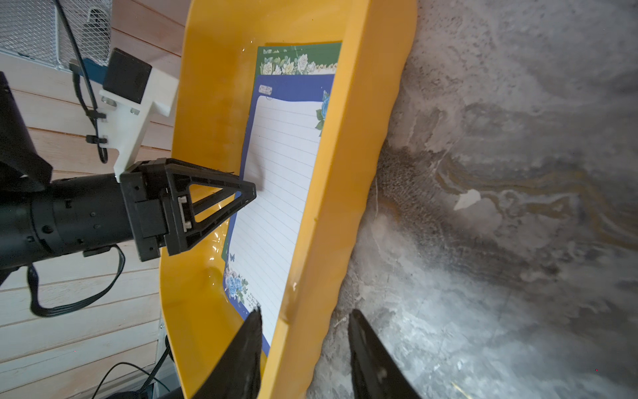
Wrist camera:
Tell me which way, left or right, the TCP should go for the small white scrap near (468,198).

The answer is right.

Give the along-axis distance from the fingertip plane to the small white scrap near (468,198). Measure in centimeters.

Around 3.8 cm forward.

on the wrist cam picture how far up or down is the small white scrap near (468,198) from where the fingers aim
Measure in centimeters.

Moving 3.7 cm up aligns it.

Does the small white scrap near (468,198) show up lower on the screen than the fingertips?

No.

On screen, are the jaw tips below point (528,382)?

No.

